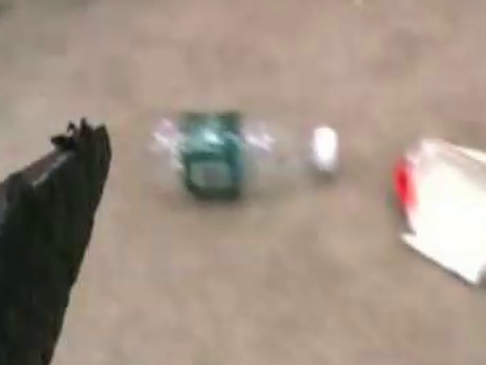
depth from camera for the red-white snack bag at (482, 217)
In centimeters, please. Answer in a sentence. The z-distance from the camera to the red-white snack bag at (482, 217) is 52.3 cm.
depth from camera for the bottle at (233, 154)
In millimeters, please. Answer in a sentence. Looking through the camera, the bottle at (233, 154) is about 597 mm away.
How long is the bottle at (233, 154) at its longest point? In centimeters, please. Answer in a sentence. At its longest, the bottle at (233, 154) measures roughly 17.6 cm.
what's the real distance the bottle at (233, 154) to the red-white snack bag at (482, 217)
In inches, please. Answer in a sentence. Going straight from the bottle at (233, 154) to the red-white snack bag at (482, 217) covers 9.0 in.
